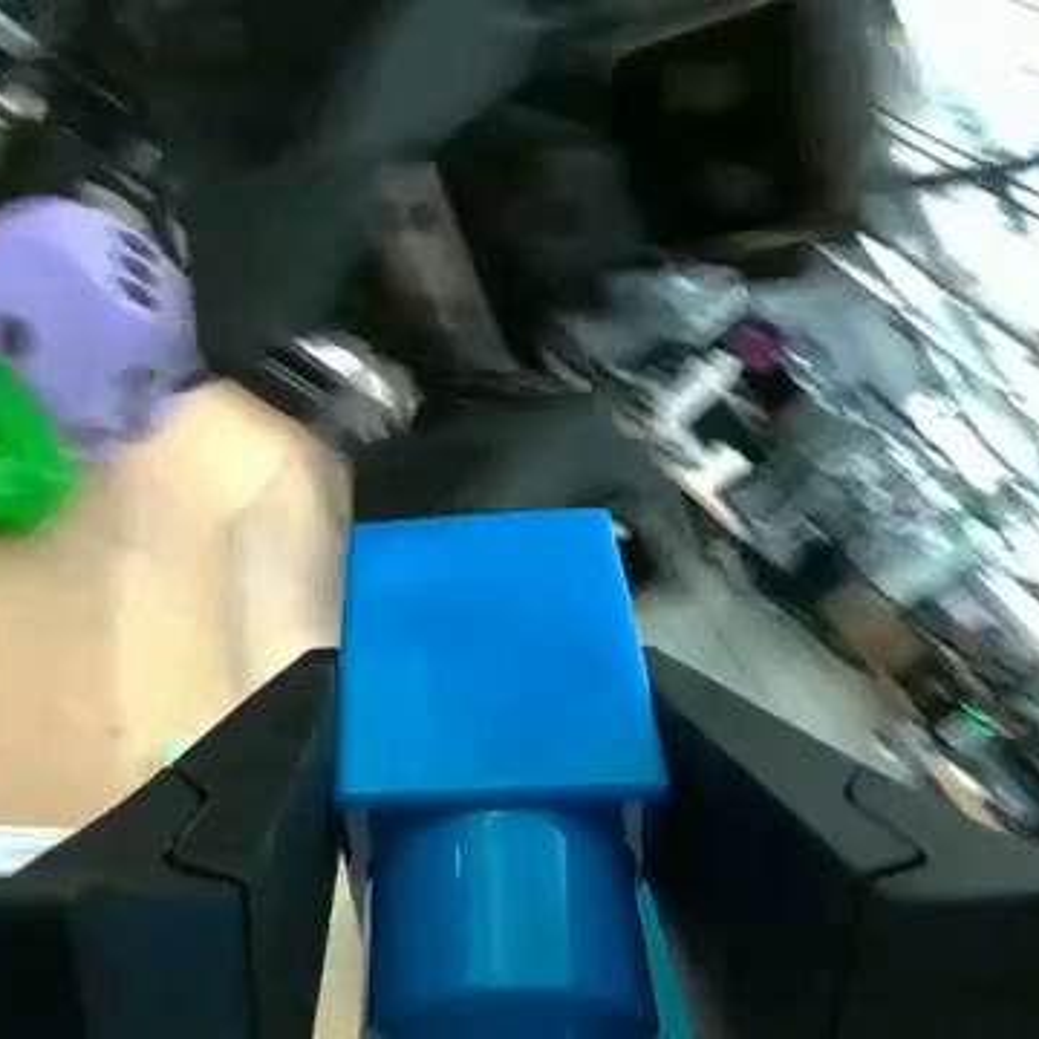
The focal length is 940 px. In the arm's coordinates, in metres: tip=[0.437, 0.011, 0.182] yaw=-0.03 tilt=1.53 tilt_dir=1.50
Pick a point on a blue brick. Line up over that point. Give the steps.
Blue brick: at (500, 720)
Where the gripper would land: (477, 683)
Error right in the picture ≈ -0.006 m (measured in the arm's xy plane; from this camera angle, the point appears right of the landing spot)
Error up in the picture ≈ -0.020 m
Picture right, in the arm's axes = (cos(yaw), sin(yaw)) = (cos(-0.03), sin(-0.03)) = (1.000, -0.030)
Picture up, in the arm's axes = (-sin(yaw), cos(yaw)) = (0.030, 1.000)
Move = error right * picture right + error up * picture up = -0.006 * (1.000, -0.030) + (-0.020) * (0.030, 1.000) = (-0.007, -0.020) m
Target = tip + move = (0.437, 0.011) + (-0.007, -0.020) = (0.430, -0.009) m
Length of the move = sqrt((-0.007)^2 + (-0.020)^2) = 0.021 m
Lined up to begin with (within 0.02 m)? 0.021 >= 0.02, so no
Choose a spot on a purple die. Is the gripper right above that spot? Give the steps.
Purple die: at (64, 298)
Where the gripper would land: (477, 683)
Error right in the picture ≈ -0.098 m
Error up in the picture ≈ 0.259 m
Picture right, in the arm's axes = (cos(yaw), sin(yaw)) = (cos(-0.03), sin(-0.03)) = (1.000, -0.030)
Picture up, in the arm's axes = (-sin(yaw), cos(yaw)) = (0.030, 1.000)
Move = error right * picture right + error up * picture up = -0.098 * (1.000, -0.030) + 0.259 * (0.030, 1.000) = (-0.090, 0.262) m
Target = tip + move = (0.437, 0.011) + (-0.090, 0.262) = (0.347, 0.273) m
Length of the move = sqrt((-0.090)^2 + 0.262^2) = 0.277 m
Lined up (within 0.02 m)? 0.277 >= 0.02, so no
